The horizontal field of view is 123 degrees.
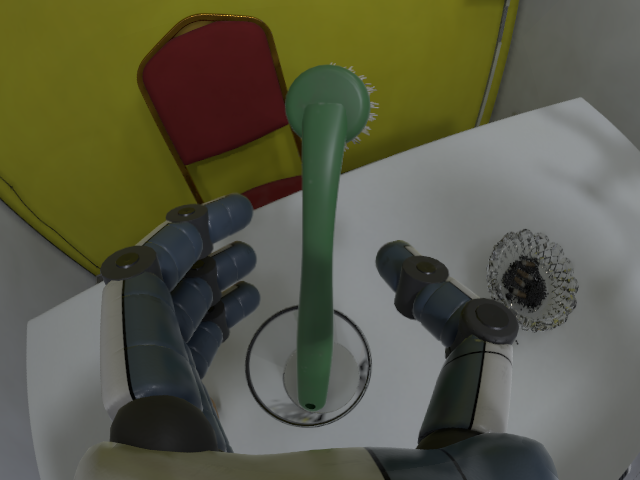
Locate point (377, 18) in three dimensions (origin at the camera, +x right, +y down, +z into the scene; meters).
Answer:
(0.183, -0.706, 0.759)

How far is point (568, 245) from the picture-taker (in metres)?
0.279

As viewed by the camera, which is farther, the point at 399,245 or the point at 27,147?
the point at 27,147

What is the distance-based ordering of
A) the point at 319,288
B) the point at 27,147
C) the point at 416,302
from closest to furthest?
the point at 416,302 < the point at 319,288 < the point at 27,147

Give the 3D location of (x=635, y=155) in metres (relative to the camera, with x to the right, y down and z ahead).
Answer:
(0.636, -0.170, 0.341)

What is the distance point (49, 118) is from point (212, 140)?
55.8 centimetres

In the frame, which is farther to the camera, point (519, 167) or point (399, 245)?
point (519, 167)

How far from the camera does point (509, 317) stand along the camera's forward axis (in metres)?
0.084

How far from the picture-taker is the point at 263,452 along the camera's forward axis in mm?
216

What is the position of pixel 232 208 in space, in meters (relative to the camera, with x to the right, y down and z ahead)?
(-0.033, -0.012, 0.110)

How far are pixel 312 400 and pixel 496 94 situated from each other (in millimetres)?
1582

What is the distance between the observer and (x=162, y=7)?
52.6 cm

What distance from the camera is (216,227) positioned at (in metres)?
0.105

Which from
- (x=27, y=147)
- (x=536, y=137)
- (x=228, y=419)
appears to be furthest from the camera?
(x=27, y=147)

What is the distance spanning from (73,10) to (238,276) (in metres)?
0.881

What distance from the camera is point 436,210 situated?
12.88 inches

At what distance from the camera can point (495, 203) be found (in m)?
0.323

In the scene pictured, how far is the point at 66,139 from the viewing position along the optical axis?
0.668 metres

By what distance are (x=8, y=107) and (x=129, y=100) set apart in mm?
425

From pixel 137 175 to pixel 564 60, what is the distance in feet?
5.494

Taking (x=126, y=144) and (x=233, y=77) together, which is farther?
(x=126, y=144)

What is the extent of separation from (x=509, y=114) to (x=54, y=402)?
5.913 feet

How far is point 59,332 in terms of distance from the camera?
0.296 metres
